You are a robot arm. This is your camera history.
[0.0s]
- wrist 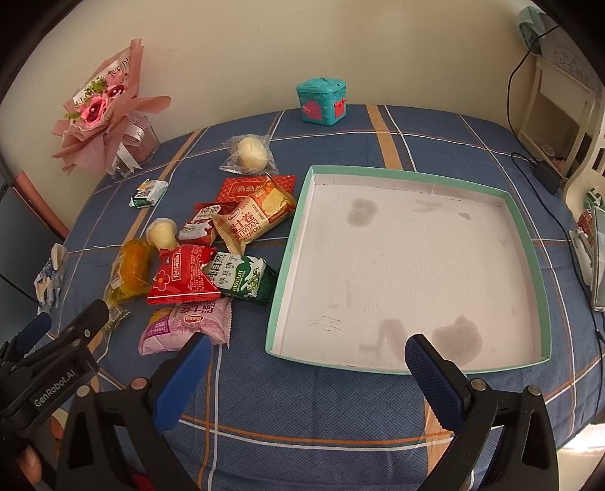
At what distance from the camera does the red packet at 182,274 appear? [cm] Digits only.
19.7
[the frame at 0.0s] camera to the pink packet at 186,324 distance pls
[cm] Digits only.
18.7
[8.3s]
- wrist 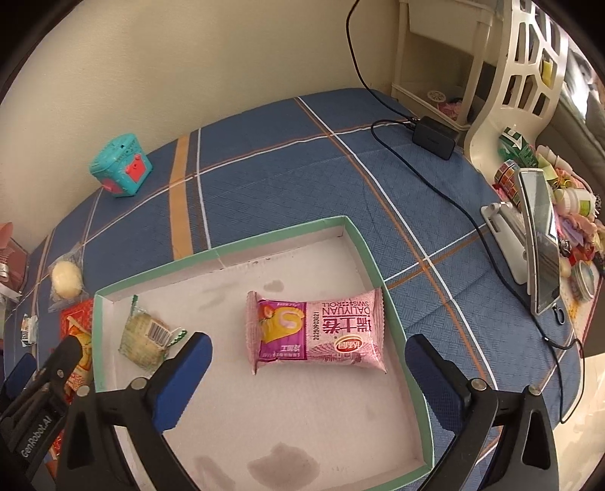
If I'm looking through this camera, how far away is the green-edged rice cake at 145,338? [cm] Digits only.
16.7
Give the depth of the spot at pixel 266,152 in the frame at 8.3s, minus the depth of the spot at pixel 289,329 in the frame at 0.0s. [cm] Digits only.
7.5
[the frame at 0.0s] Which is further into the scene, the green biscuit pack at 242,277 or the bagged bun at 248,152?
bagged bun
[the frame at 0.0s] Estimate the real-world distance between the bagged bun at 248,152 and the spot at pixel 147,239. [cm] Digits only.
18.9
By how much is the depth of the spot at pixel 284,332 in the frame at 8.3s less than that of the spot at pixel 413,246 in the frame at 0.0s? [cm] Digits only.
8.4
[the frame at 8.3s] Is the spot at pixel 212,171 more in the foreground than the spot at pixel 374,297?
No
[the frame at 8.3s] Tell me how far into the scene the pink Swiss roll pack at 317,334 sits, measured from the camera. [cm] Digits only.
15.0
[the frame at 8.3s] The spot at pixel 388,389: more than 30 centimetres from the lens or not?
No
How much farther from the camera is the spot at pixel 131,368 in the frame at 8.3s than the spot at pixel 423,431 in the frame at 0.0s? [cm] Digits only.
2.9
